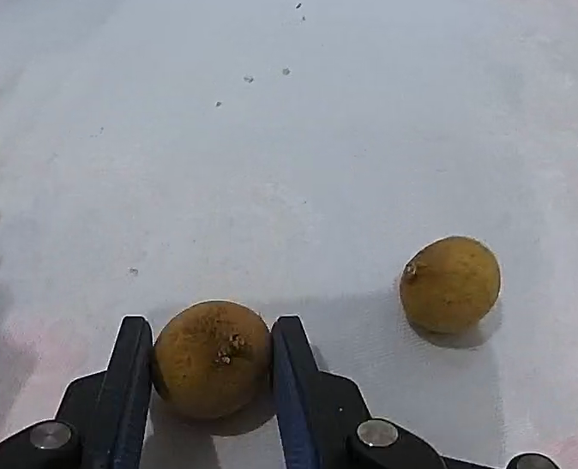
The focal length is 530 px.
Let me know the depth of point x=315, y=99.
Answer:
19.1 cm.
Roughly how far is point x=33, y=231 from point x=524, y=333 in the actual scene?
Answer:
15.4 cm.
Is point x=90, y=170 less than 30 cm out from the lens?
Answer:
Yep.
